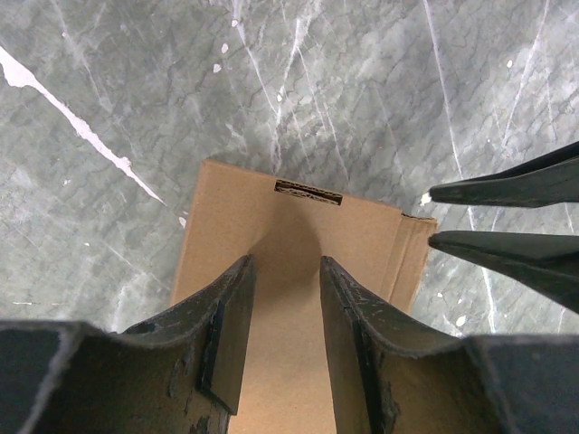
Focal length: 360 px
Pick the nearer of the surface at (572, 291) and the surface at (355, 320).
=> It's the surface at (355, 320).
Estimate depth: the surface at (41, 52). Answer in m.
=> Estimated at 0.162 m.
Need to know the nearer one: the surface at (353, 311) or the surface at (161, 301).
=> It's the surface at (353, 311).
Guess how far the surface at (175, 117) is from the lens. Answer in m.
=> I'd estimate 0.180 m.
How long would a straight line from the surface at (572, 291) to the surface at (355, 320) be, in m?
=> It's about 0.075 m.
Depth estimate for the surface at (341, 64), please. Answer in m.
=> That's 0.194 m.
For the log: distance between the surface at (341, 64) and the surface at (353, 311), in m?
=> Looks like 0.150 m.
